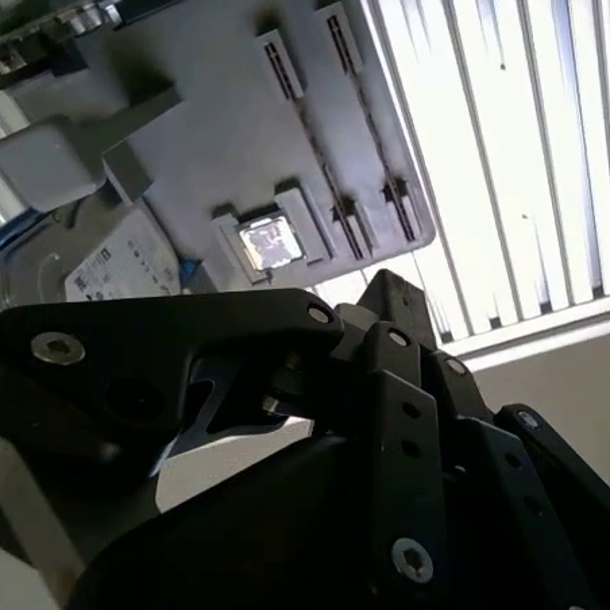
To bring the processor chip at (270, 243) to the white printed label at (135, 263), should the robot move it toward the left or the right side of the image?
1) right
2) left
2
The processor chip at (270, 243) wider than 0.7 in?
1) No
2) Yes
2
